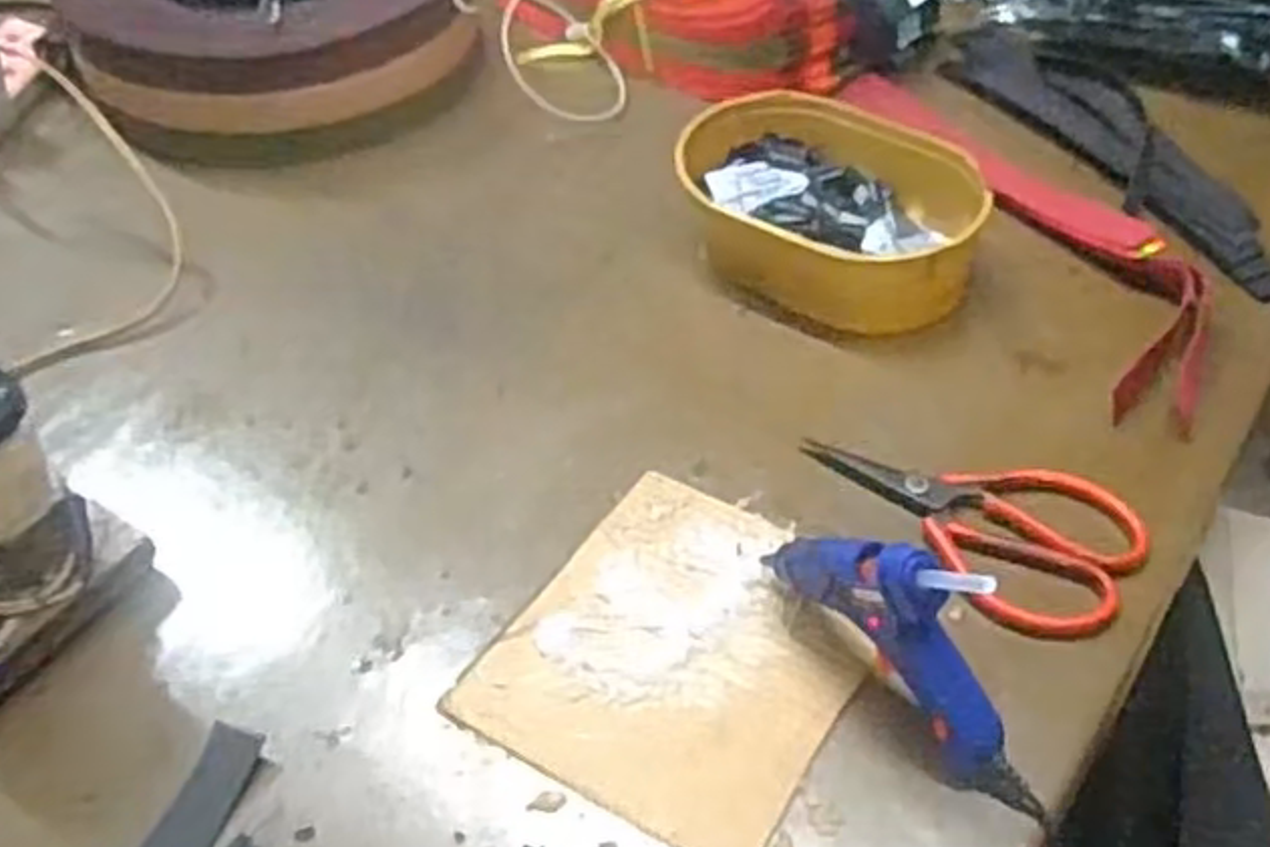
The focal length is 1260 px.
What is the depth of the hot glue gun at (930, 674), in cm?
53.1
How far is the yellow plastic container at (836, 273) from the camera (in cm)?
74.4
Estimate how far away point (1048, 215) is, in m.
0.751
